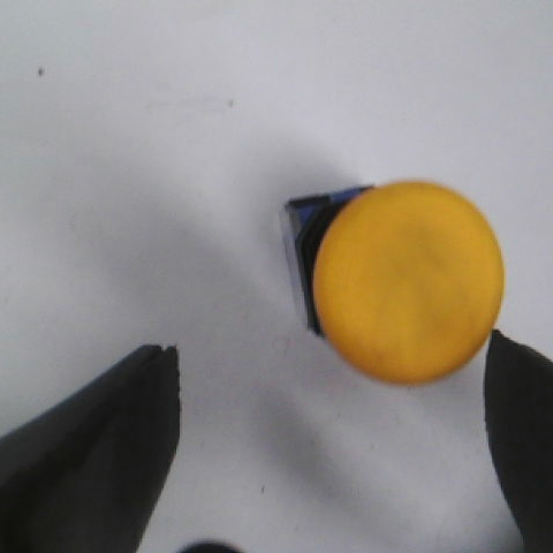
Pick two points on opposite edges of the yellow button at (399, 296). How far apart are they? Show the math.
True size ≈ 3.9 cm
Opposite edges: (382, 186), (414, 383)
Apparent size = sqrt((414 - 382)^2 + (383 - 186)^2) = 200 px
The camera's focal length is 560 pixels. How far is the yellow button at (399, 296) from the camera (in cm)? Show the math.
Depth = focal length * true size / apparent size = 560 * 3.9 / 200 = 10.9 cm
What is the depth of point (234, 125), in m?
0.170
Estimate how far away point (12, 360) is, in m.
0.161
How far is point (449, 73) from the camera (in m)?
0.185
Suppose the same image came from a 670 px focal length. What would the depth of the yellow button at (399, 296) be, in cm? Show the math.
Depth = focal length * true size / apparent size = 670 * 3.9 / 200 = 13.1 cm
